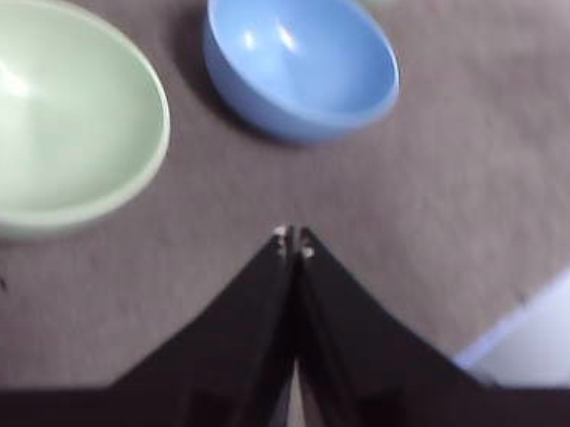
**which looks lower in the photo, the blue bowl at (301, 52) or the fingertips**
The fingertips are lower in the photo.

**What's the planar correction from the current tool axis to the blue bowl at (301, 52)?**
Move 0.6 cm to the right and 7.2 cm down.

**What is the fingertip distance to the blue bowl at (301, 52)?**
40.0 cm in a straight line.

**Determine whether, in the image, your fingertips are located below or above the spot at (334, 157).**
In the image, the fingertips are below the spot at (334, 157).

